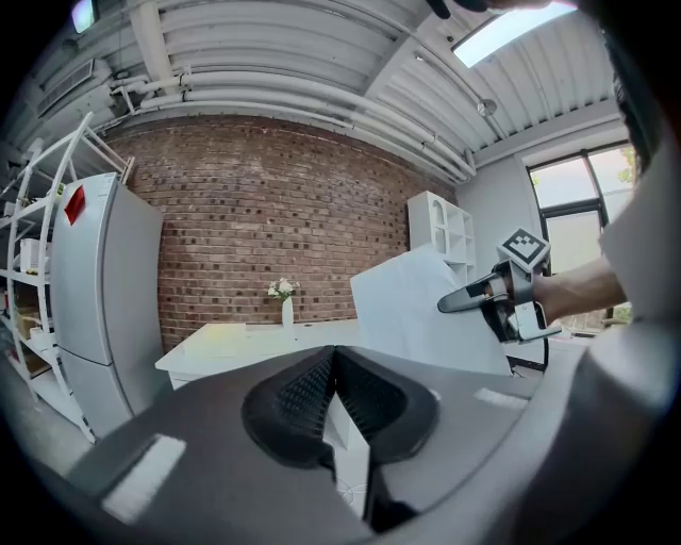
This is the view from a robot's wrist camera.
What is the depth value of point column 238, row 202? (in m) 1.036 meters
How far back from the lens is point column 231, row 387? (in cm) 5.1 centimeters
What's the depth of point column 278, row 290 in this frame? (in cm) 101.4 centimeters
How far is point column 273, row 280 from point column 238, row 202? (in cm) 64.5 centimeters
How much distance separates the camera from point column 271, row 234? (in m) 1.130 meters
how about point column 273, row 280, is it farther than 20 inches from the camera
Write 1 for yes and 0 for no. 1
